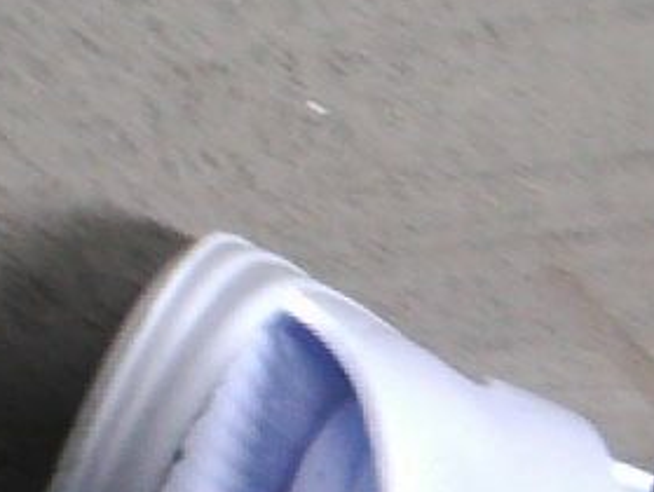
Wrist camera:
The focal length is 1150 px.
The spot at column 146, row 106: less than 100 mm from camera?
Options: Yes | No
No
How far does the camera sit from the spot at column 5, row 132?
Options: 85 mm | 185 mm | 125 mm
185 mm
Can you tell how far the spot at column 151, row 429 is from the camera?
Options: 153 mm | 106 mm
153 mm
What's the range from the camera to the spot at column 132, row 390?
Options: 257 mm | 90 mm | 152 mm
152 mm
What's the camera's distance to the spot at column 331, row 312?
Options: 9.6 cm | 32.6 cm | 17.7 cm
17.7 cm
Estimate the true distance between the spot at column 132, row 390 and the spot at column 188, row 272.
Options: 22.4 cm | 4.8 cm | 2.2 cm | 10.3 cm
2.2 cm
